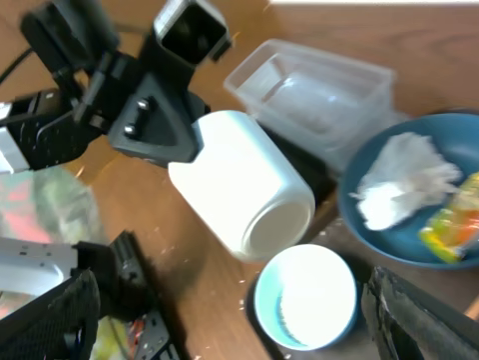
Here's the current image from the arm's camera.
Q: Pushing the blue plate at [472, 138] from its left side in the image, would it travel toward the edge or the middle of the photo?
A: The edge.
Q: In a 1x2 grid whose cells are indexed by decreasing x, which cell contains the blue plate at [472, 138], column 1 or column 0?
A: Column 0.
